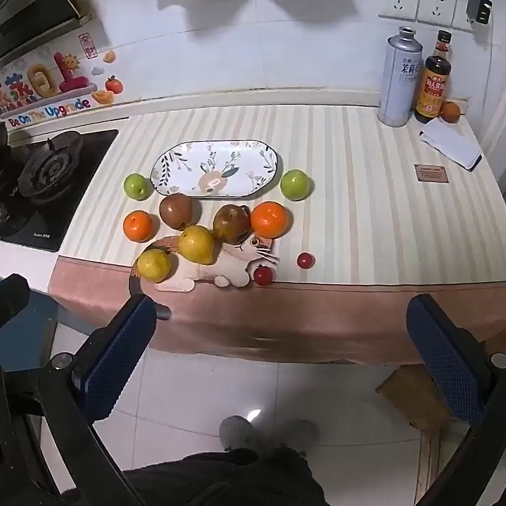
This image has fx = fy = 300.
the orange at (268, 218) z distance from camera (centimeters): 51.5
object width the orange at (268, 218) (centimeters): 6.5
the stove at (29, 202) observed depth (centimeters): 64.8
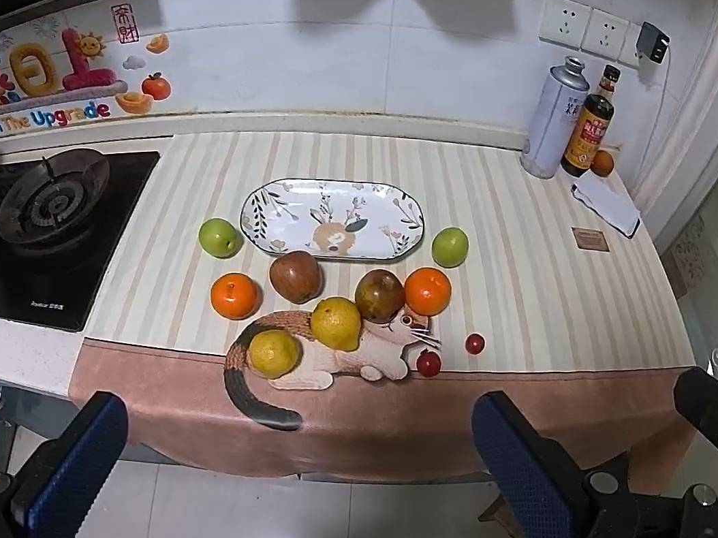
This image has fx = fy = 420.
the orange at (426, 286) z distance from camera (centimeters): 52.9
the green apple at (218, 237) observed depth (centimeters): 59.1
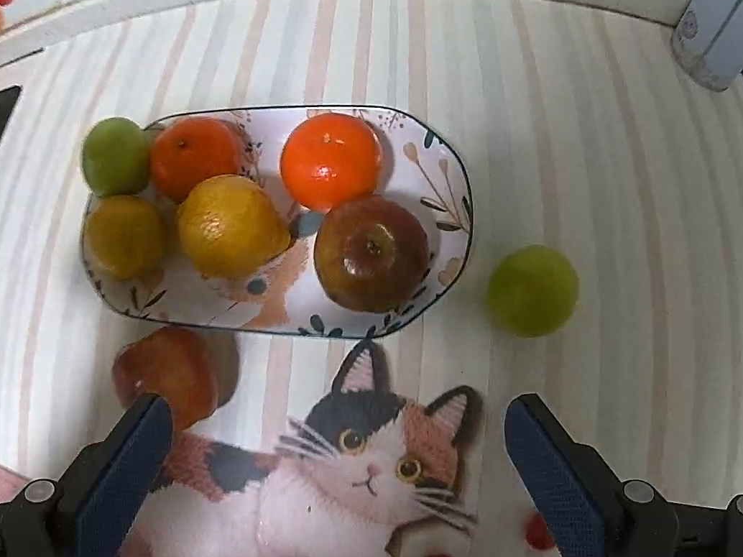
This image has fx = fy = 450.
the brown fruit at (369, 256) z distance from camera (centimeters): 22.6
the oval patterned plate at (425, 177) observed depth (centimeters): 28.7
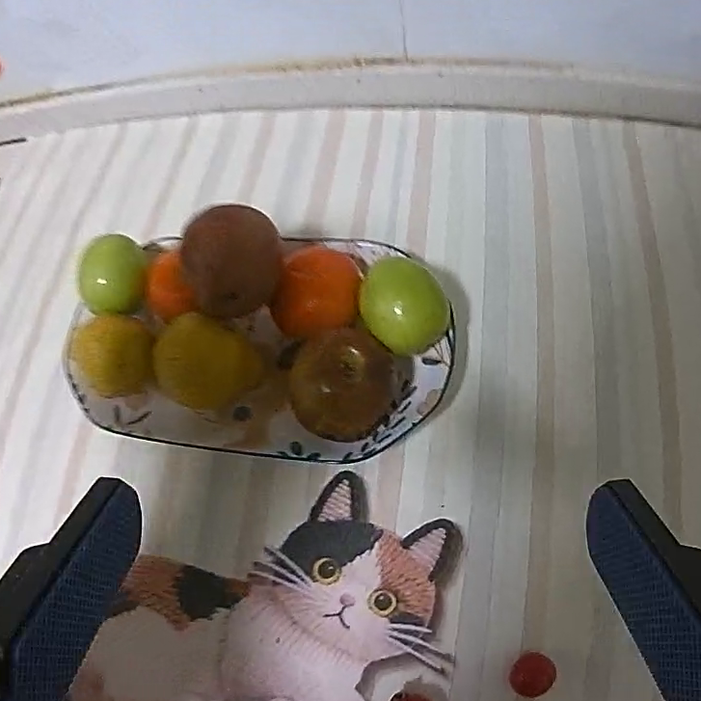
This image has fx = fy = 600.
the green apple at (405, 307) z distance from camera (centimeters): 35.0
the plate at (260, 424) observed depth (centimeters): 38.0
